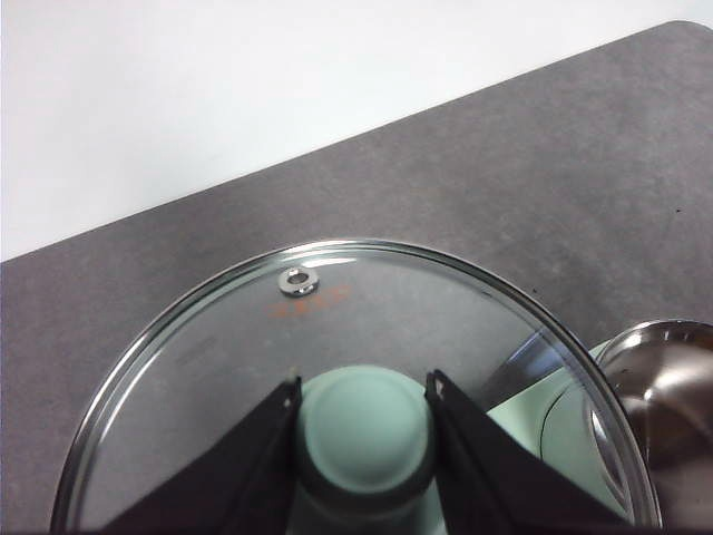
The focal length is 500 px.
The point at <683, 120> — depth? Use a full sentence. The distance from the camera to the point at <683, 120> is 68.8cm.
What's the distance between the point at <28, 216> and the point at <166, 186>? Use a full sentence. The Euclidean distance from the point at <28, 216> to the point at <166, 186> measures 13.1cm.
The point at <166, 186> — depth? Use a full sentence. The range from the camera to the point at <166, 186> is 55.3cm.
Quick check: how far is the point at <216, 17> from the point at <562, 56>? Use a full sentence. Measured point to point, the point at <216, 17> and the point at <562, 56> are 52.9cm apart.
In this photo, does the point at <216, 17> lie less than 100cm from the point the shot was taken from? yep
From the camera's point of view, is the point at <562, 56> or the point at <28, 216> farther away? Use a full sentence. Between the point at <28, 216> and the point at <562, 56>, the one lying at greater depth is the point at <562, 56>.
